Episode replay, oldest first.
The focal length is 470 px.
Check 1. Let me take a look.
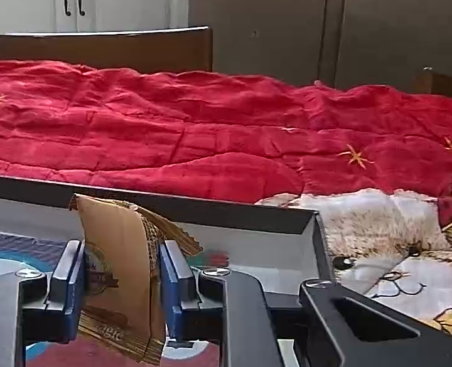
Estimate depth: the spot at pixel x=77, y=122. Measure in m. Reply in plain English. Estimated at 0.396 meters.
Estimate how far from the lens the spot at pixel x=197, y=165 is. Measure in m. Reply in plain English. It's 0.356 meters away.
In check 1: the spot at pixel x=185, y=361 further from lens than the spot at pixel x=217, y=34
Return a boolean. False
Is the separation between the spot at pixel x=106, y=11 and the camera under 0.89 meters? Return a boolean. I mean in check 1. False
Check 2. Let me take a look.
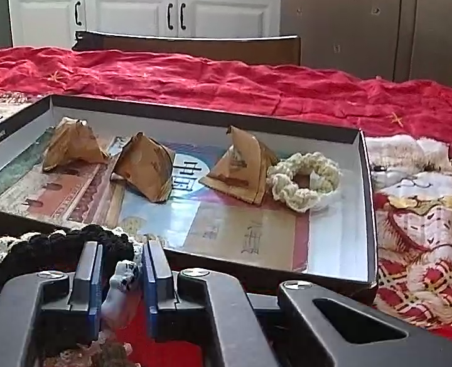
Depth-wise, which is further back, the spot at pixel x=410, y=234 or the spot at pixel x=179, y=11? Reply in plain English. Probably the spot at pixel x=179, y=11.
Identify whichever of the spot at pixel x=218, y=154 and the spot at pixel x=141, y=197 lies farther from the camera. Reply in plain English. The spot at pixel x=218, y=154, it's more distant.
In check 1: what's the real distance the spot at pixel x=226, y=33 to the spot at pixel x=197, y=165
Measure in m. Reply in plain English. It's about 1.033 meters.
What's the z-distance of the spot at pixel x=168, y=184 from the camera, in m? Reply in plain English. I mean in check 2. The camera is 0.372 meters from the spot at pixel x=168, y=184.
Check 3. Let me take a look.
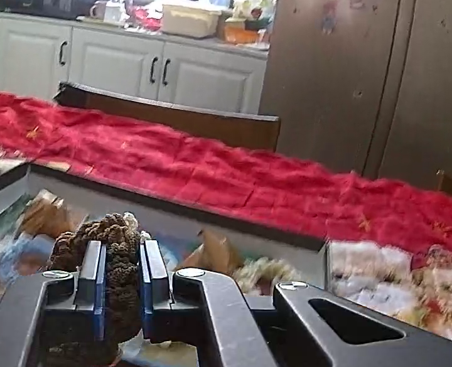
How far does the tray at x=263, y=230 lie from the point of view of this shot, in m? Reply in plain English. Looks like 0.443 meters.
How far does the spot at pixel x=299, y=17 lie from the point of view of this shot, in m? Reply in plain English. I'd say 1.421 meters.
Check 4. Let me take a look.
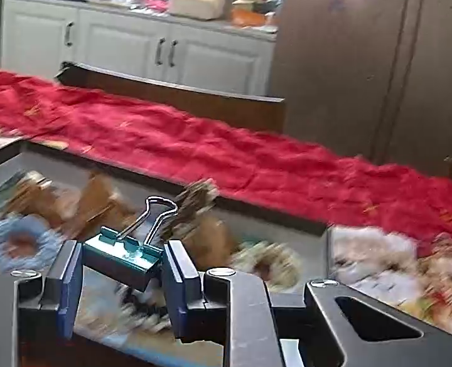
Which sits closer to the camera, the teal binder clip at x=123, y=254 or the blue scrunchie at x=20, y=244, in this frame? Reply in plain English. The teal binder clip is closer.
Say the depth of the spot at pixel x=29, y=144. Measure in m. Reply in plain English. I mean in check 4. About 0.452 meters.
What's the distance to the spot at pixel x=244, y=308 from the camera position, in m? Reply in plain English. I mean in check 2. Estimated at 0.084 meters.
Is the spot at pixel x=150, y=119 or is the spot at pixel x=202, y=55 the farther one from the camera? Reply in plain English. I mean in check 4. My answer is the spot at pixel x=202, y=55.
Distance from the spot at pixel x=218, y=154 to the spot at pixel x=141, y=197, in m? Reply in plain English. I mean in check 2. About 0.096 meters.
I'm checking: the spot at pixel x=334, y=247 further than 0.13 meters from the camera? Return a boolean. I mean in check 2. True
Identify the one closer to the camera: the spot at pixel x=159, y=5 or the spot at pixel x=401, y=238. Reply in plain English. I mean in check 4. The closer one is the spot at pixel x=401, y=238.
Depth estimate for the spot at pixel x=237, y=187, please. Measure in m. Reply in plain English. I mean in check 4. Depth: 0.537 meters.
